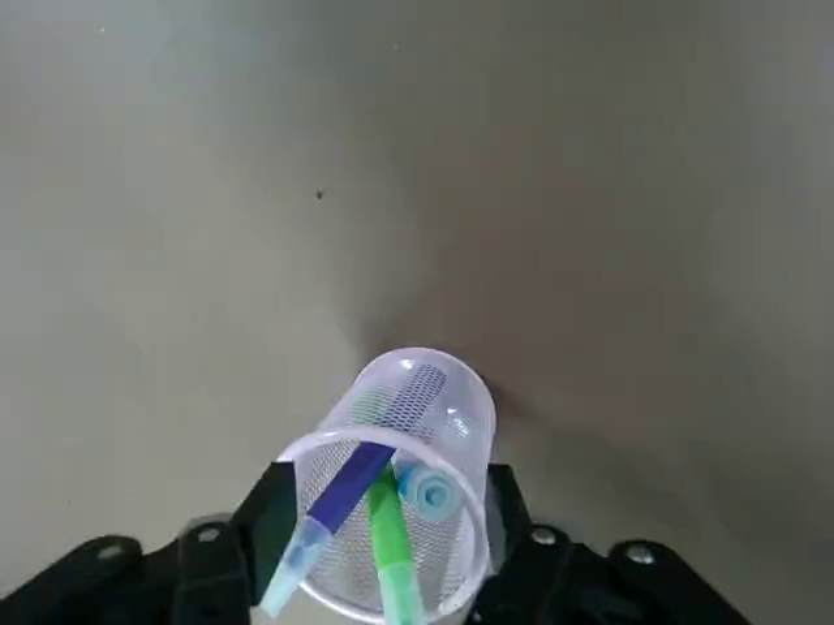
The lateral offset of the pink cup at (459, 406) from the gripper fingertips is 2.5 centimetres right.
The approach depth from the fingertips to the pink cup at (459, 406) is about 6.6 centimetres.
